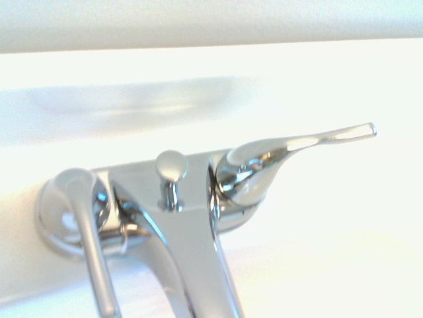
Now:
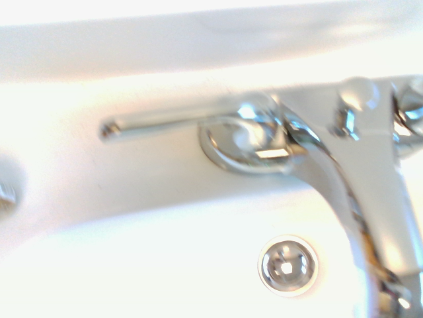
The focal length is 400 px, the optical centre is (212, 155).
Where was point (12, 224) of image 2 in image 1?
out of view
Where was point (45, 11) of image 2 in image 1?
out of view
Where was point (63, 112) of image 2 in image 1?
out of view
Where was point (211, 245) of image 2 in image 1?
out of view
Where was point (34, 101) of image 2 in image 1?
out of view
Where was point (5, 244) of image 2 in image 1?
out of view
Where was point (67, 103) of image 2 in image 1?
out of view
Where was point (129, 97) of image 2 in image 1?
out of view
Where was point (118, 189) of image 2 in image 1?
out of view
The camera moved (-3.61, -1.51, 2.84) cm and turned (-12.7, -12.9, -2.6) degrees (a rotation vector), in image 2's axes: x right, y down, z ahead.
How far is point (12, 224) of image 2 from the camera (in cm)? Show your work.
Match in image 1: out of view, so can't triangulate
Depth by eye ≈ 36.7 cm
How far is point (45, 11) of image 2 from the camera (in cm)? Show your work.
Match in image 1: out of view, so can't triangulate
Depth by eye ≈ 32.1 cm
